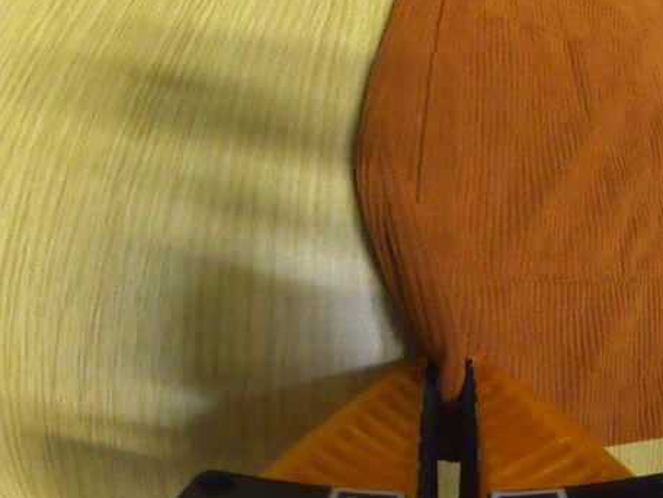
depth at pixel column 500, row 379 (cm): 13.1
camera range to pixel column 564, row 159 (cm): 16.7
range to pixel column 166, row 428 (cm): 12.8
distance from camera to pixel column 135, row 299 (cm): 13.3
